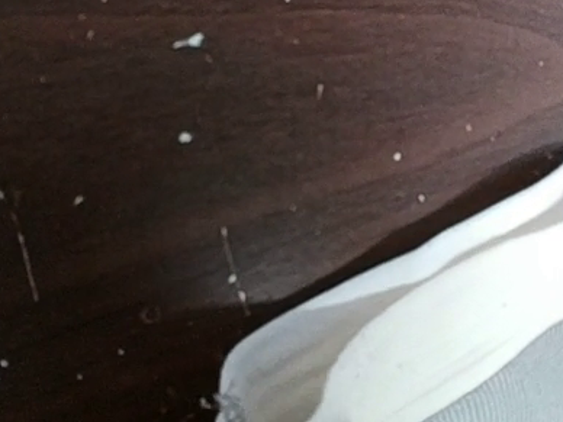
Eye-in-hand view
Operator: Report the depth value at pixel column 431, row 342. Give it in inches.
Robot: About 4.1 inches from the camera.
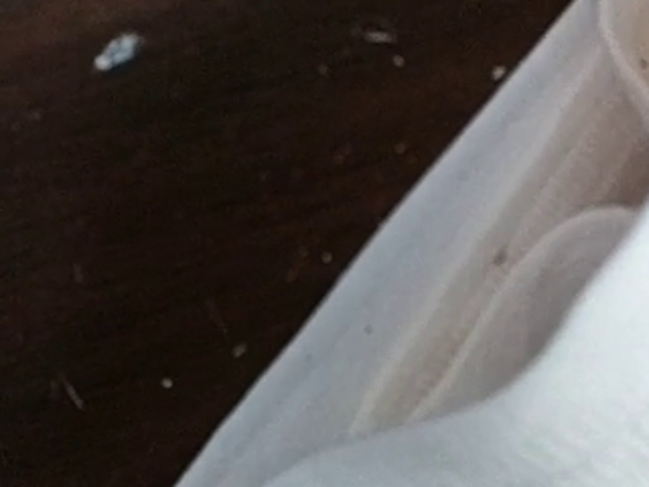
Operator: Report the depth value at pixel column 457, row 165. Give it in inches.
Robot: About 3.1 inches from the camera.
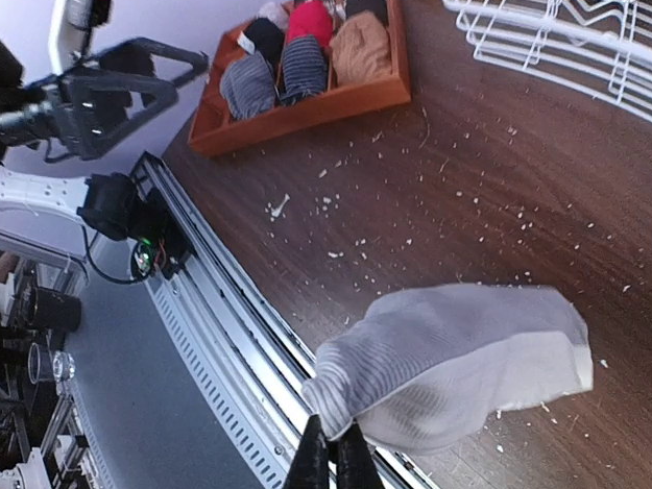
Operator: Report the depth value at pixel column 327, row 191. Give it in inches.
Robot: About 16.3 inches from the camera.
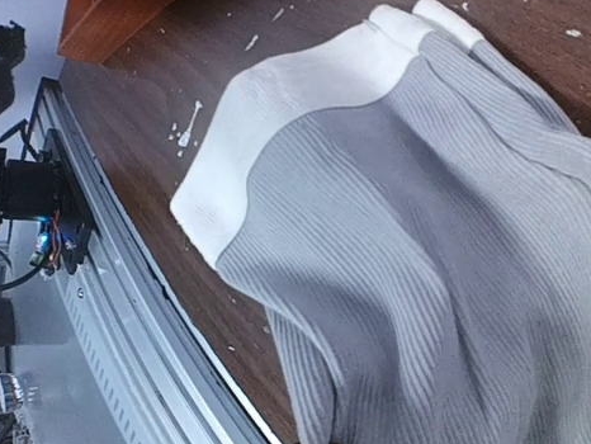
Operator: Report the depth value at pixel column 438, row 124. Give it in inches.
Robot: About 5.5 inches from the camera.
